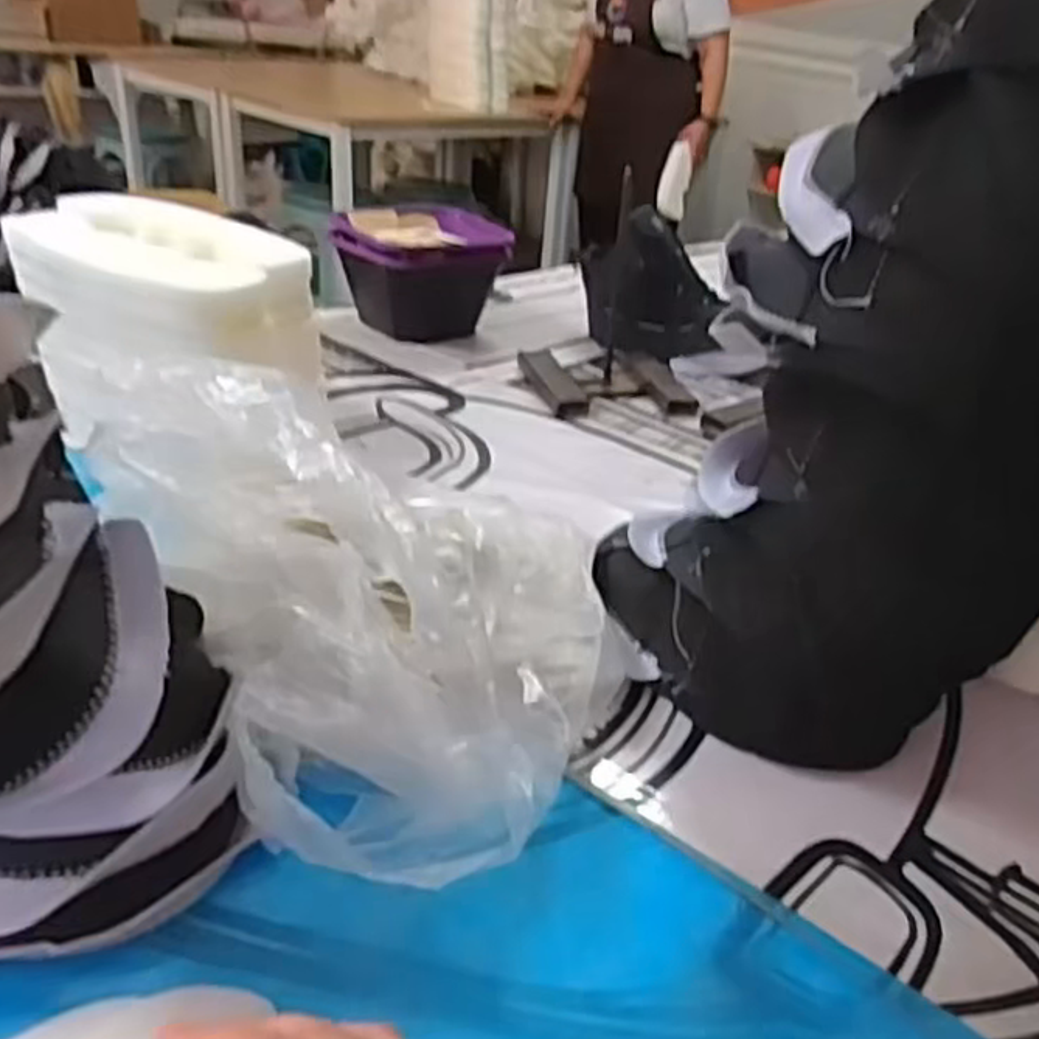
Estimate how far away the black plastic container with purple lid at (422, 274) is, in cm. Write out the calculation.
Edges: (331, 240), (514, 240)
Actual size ≈ 23.5 cm
Size in pixels = 514 - 331 = 183 px
Focal length ≈ 1020 px
Depth = focal length · actual size / size in pixels = 1020 · 23.5 / 183 = 131.0 cm
